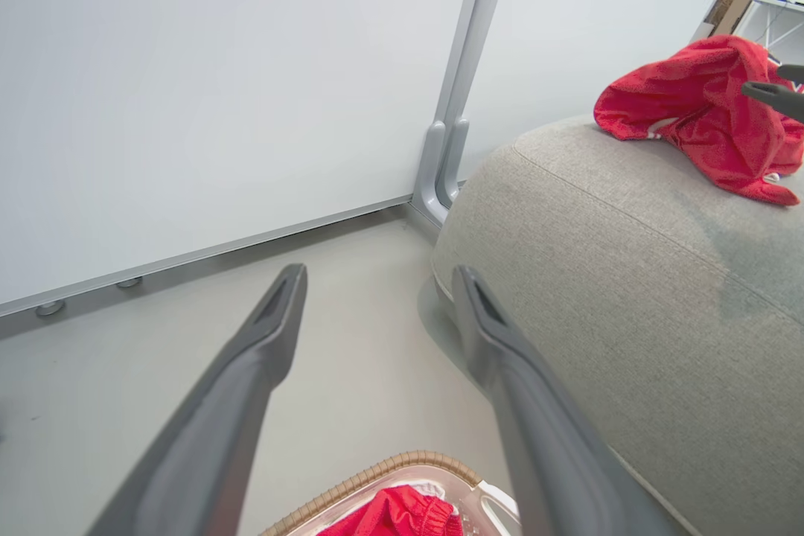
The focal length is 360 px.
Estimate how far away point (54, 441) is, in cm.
41.2
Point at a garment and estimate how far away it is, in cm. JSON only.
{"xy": [678, 101], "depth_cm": 38.1}
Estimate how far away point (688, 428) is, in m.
0.316
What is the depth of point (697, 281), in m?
0.304
